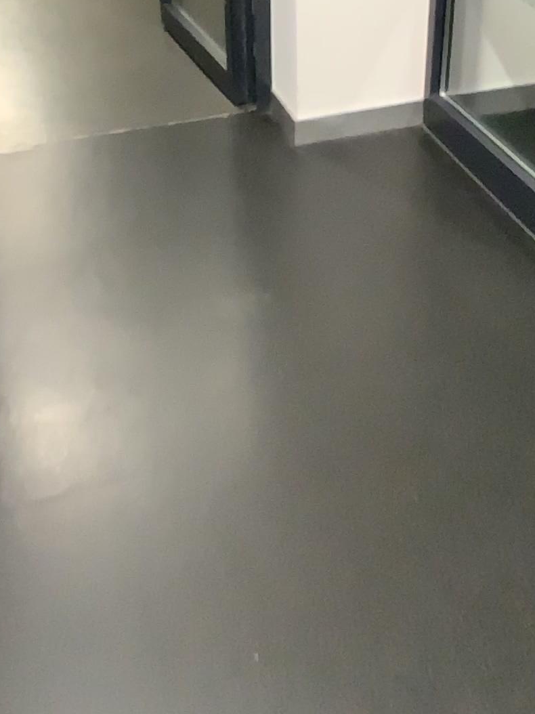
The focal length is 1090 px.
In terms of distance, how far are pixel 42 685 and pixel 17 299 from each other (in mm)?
1085

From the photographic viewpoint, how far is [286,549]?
6.23ft

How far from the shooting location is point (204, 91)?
11.7 feet

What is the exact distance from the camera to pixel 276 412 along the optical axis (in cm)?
219

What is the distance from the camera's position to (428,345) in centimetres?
235

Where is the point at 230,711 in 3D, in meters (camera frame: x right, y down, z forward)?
(-0.06, 0.51, 1.64)

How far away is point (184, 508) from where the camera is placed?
1980 mm

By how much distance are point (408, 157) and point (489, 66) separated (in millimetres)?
438

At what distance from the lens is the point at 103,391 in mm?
2247

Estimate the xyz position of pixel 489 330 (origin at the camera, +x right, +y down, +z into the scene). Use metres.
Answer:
(0.48, -0.06, 2.39)

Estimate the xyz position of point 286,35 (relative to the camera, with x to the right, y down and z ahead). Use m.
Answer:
(0.06, -0.93, 3.11)

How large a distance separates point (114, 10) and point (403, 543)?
3.02 metres

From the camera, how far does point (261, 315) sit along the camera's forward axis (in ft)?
8.05

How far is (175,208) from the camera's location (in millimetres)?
2875

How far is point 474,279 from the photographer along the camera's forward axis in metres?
2.55

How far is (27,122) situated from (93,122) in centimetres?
21
